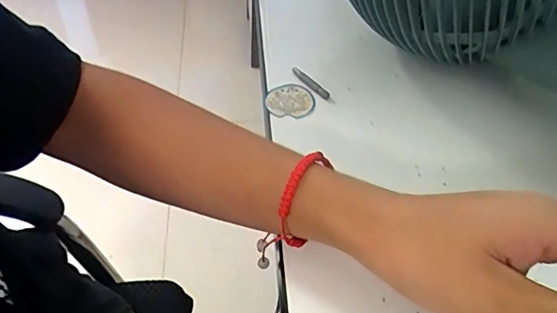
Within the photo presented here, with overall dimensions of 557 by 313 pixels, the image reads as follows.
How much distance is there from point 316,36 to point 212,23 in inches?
45.76

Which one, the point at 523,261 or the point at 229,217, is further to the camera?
the point at 229,217

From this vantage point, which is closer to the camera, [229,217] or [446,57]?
[229,217]

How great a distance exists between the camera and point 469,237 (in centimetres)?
21.3

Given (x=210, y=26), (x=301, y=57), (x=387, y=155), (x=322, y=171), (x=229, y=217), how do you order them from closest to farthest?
(x=322, y=171) < (x=229, y=217) < (x=387, y=155) < (x=301, y=57) < (x=210, y=26)

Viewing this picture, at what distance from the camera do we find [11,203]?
455 millimetres

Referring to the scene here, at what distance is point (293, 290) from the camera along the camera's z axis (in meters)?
0.284

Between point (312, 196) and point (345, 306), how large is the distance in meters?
0.077

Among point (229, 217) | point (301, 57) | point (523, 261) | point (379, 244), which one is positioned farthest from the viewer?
point (301, 57)

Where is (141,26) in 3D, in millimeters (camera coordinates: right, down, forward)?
(-607, -575, 2066)

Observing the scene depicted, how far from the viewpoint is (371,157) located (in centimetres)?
38.2

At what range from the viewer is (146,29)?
2058 mm

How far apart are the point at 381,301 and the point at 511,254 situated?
0.314 ft

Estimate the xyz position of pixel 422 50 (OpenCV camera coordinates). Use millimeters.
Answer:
(124, -92, 403)

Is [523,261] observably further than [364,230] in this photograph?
No

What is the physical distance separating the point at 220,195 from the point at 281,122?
0.128 m

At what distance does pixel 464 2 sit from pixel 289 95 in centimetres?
15.8

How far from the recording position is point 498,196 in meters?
0.220

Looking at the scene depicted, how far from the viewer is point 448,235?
0.715ft

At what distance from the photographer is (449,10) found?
0.349 metres

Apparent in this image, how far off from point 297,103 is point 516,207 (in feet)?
0.741

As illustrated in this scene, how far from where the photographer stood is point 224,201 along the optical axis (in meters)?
0.288

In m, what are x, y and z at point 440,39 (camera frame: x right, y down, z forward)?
(0.131, -0.094, 0.377)
